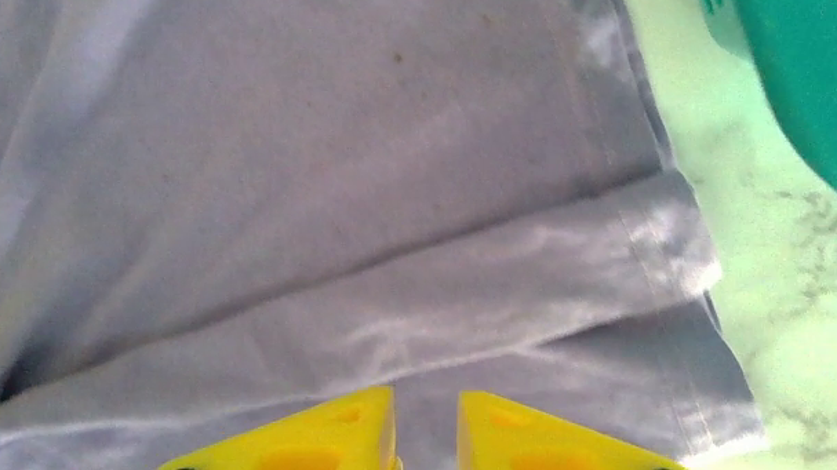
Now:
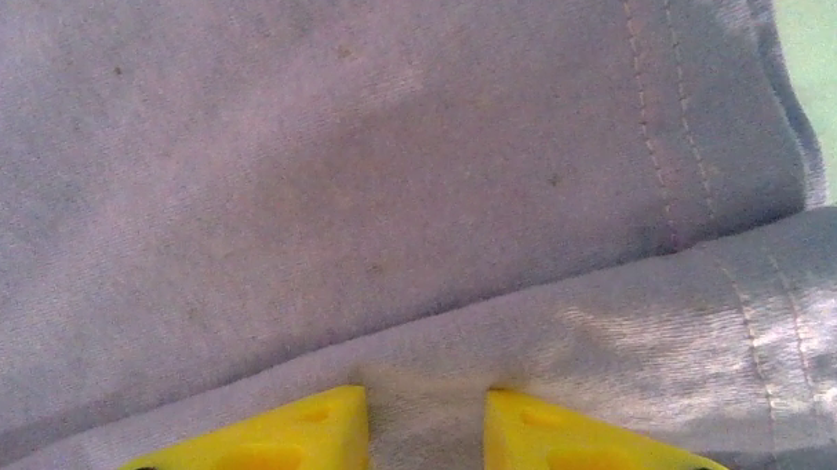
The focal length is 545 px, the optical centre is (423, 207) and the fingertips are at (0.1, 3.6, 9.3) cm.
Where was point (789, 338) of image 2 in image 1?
[648, 234]
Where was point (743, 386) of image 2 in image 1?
[627, 265]
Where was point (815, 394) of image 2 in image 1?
[667, 266]
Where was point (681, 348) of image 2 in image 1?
[596, 242]
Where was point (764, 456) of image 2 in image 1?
[650, 312]
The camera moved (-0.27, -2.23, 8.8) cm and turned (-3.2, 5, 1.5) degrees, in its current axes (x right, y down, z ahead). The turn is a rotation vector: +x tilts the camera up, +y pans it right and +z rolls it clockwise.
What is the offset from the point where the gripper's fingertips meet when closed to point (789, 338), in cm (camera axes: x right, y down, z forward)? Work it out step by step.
Match in image 1: (648, 234)
Lens distortion: small
Without the rotation = (648, 234) rotated by (3.2, -5, -1.5) degrees = (594, 198)
Shift in x = 594 - 789 = -195 px
Pixels from centre = 594 - 423 = 171 px
Depth = (focal length * move right - pixels from centre * move ahead) / shift = (545 * (-0.27) - 171 * 8.8) / (-195) = (-147.15 - 1504.8) / (-195) = -1651.95 / (-195) = 8.5 cm
Right of the camera = (x - centre x) * depth / focal length = (789 - 423) * 8.5 / 545 = 5.7 cm
Down from the camera = (y - centre y) * depth / focal length = (338 - 207) * 8.5 / 545 = 2.0 cm
Offset = (right, down, depth) - fingertips = (5.7, 2.0, 8.5) - (0.1, 3.6, 9.3) = (5.6, -1.6, -0.8) cm
Between the fingers? no
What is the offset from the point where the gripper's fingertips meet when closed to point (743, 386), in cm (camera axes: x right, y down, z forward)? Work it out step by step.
Match in image 1: (627, 265)
Lens distortion: small
Without the rotation = (627, 265) rotated by (3.2, -5, -1.5) degrees = (575, 229)
Shift in x = 575 - 743 = -168 px
Pixels from centre = 575 - 423 = 152 px
Depth = (focal length * move right - pixels from centre * move ahead) / shift = (545 * (-0.27) - 152 * 8.8) / (-168) = (-147.15 - 1337.6) / (-168) = -1484.75 / (-168) = 8.8 cm
Right of the camera = (x - centre x) * depth / focal length = (743 - 423) * 8.8 / 545 = 5.2 cm
Down from the camera = (y - centre y) * depth / focal length = (386 - 207) * 8.8 / 545 = 2.9 cm
Offset = (right, down, depth) - fingertips = (5.2, 2.9, 8.8) - (0.1, 3.6, 9.3) = (5.1, -0.7, -0.5) cm
Between the fingers? no
